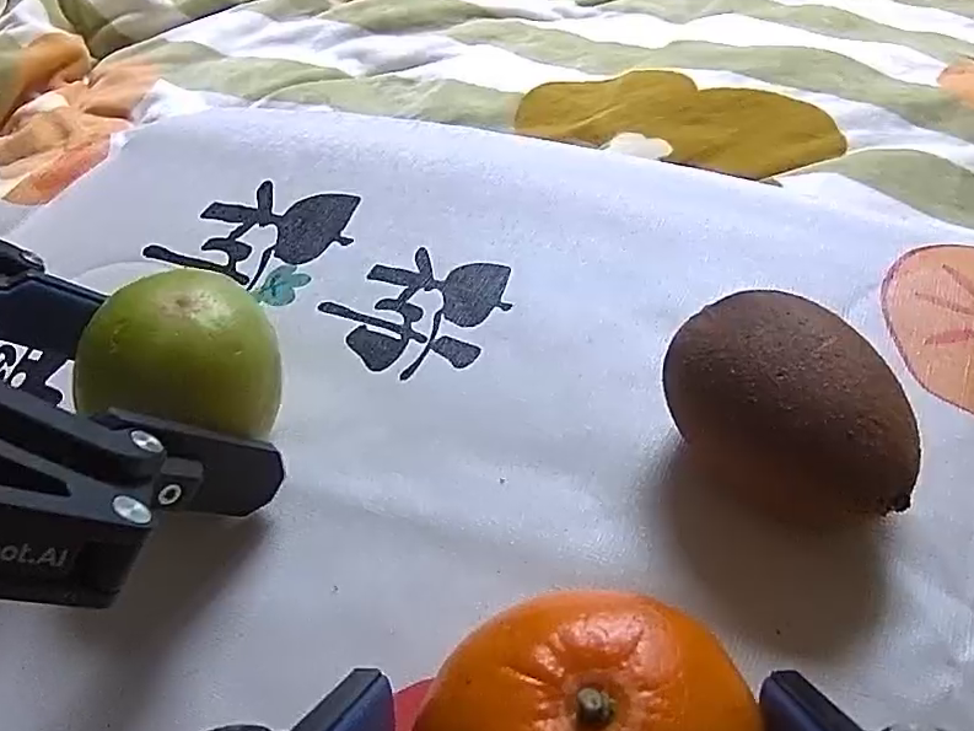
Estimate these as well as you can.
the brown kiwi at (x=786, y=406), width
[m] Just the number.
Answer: 0.063
